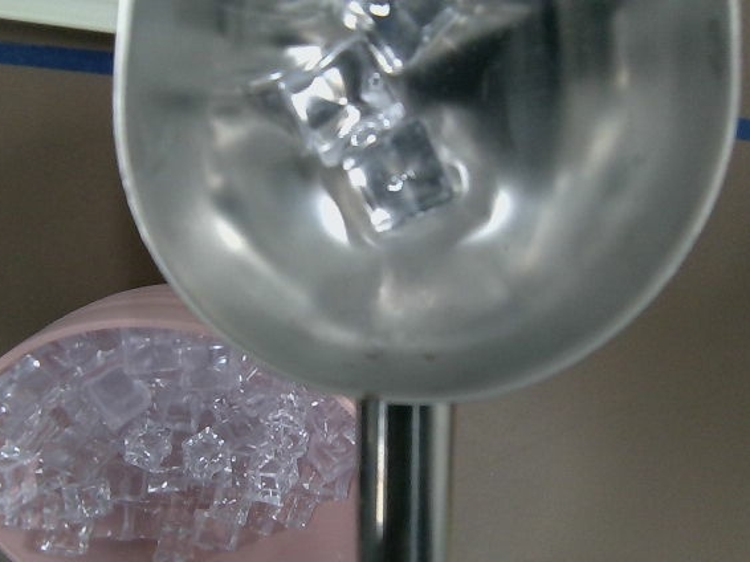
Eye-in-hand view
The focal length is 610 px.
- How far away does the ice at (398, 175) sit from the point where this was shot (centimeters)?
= 13.7
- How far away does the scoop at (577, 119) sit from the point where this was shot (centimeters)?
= 13.7
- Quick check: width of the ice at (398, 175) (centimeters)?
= 1.9
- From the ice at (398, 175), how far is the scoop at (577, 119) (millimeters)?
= 42
